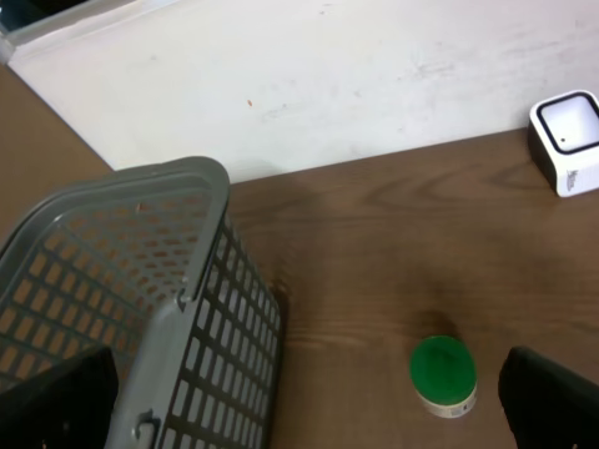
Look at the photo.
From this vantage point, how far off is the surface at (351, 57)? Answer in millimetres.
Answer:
594 millimetres
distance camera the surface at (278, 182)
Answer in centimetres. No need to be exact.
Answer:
79 centimetres
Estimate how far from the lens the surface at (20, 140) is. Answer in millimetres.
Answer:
663 millimetres
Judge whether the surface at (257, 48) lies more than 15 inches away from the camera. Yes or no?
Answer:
yes
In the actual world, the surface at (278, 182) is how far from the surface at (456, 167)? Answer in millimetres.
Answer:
323 millimetres
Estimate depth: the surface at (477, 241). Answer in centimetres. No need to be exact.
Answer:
57 centimetres
